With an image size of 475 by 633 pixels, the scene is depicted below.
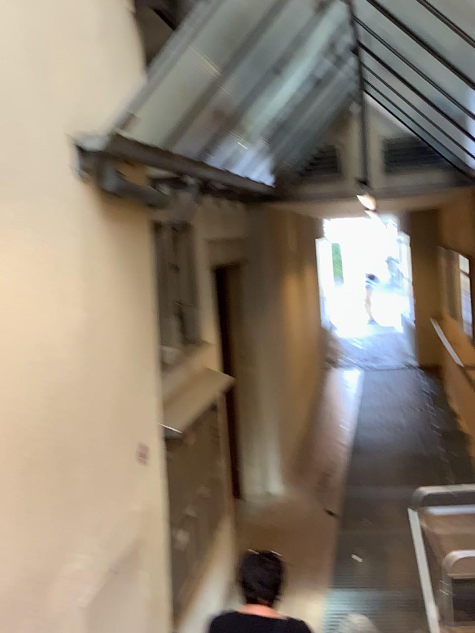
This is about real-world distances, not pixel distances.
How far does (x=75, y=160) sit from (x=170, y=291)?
2.06 meters

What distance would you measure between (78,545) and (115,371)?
655mm

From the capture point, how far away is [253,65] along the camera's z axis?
130 inches

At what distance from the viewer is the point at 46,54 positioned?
2.40 meters

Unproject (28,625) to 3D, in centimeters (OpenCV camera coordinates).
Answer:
(-58, 86, 220)

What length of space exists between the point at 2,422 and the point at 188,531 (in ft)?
7.52

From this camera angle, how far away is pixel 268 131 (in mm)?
4155

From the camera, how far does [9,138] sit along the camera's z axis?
86.0 inches

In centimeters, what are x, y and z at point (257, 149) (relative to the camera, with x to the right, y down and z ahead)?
(11, -93, 431)

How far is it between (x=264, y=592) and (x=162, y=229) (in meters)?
2.29

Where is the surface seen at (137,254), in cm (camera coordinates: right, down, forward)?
(-41, -25, 320)

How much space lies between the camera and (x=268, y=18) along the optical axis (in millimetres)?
3057

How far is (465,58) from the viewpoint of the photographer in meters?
3.00

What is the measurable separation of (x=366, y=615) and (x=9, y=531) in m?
2.99

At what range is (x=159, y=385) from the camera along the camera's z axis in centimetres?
347

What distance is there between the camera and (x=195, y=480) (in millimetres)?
4301

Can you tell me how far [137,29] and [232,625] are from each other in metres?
2.37

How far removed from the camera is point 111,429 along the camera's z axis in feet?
9.37
